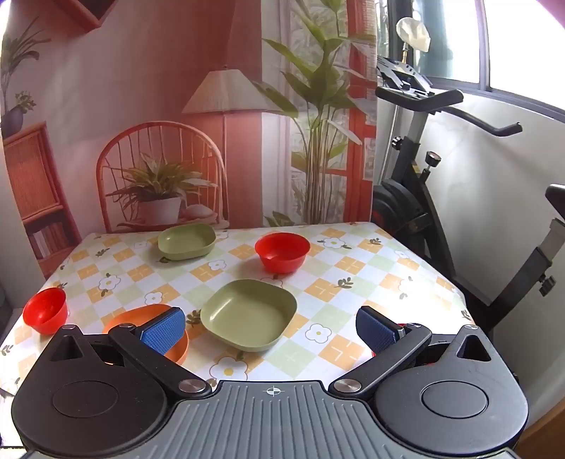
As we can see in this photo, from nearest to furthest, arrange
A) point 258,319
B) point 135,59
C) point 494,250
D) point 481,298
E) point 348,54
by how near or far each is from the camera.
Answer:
point 258,319
point 135,59
point 481,298
point 348,54
point 494,250

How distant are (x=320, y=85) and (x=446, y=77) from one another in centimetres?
85.9

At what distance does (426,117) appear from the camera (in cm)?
68.6

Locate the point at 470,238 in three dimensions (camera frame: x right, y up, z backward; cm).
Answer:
(81.9, 3.4, -85.2)

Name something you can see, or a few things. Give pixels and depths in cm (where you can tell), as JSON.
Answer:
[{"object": "exercise bike", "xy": [424, 198], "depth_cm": 77.1}, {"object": "orange plate", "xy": [141, 320]}, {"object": "red bowl", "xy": [283, 252], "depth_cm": 61.4}]

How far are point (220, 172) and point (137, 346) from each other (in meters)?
0.756

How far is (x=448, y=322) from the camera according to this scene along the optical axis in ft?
1.353

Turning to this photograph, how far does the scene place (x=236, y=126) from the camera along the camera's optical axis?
0.703 metres

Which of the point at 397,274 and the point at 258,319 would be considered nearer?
the point at 258,319

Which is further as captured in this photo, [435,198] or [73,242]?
[435,198]

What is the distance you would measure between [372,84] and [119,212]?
0.934m

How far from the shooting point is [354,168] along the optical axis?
0.837 metres

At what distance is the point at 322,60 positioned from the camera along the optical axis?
643 mm

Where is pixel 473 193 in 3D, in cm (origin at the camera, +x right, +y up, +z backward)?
(80.5, 21.0, -80.7)

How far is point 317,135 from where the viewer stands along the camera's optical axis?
0.768 metres

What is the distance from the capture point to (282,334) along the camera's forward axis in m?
0.415

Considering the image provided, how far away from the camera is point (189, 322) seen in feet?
1.447

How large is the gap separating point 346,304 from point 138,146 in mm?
681
